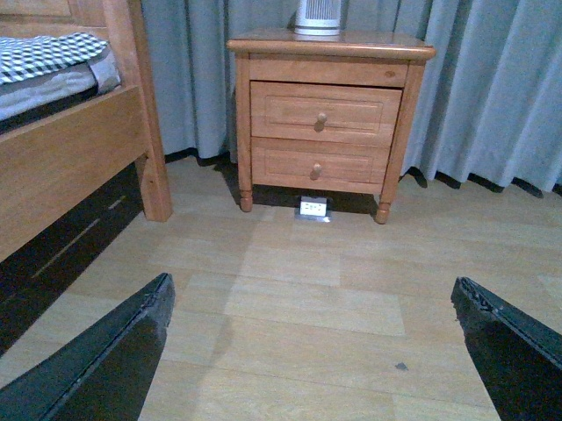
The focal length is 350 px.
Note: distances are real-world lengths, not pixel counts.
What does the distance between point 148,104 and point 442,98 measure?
2.817 feet

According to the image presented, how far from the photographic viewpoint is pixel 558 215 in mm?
1130

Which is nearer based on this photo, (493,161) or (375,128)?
(375,128)

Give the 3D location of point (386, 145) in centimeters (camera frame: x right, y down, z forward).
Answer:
(27.0, -18.0, 89.2)

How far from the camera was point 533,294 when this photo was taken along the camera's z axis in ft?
2.68

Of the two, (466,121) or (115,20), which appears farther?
(466,121)

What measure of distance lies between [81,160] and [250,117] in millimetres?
421

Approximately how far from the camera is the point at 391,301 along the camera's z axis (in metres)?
0.80

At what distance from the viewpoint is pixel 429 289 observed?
2.726 ft

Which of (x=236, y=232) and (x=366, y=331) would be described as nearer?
(x=366, y=331)

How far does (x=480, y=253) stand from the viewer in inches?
37.31

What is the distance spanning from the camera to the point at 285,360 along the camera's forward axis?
65.9 centimetres

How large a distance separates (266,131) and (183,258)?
1.313 feet

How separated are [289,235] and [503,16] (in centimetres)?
83.8

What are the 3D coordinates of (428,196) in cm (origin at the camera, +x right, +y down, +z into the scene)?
(52.1, -6.9, 122.9)

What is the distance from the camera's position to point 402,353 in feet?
2.22

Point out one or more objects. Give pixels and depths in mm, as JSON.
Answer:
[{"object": "bed", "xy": [62, 149], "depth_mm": 604}]

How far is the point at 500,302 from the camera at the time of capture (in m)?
0.09
